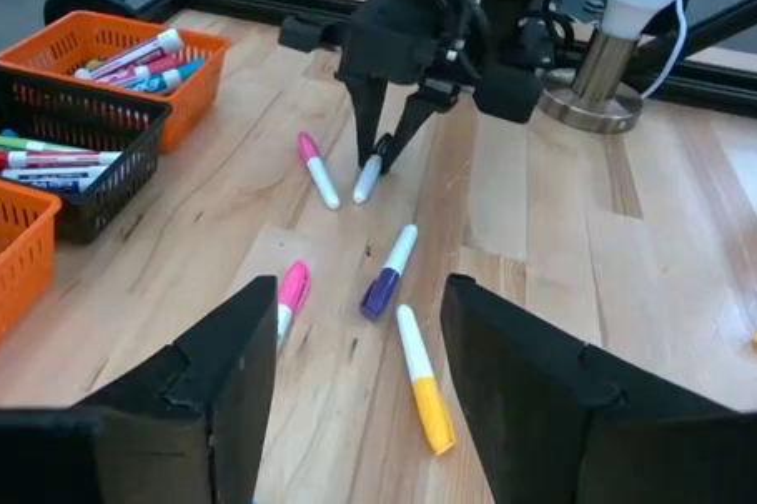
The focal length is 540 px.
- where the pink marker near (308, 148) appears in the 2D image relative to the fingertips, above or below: above
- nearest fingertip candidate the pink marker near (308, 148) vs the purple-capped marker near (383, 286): purple-capped marker
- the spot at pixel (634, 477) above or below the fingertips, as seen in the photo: below
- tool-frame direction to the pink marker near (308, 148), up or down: down
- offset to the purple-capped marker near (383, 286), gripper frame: right by 3.0 cm, down by 9.7 cm, forward by 18.8 cm
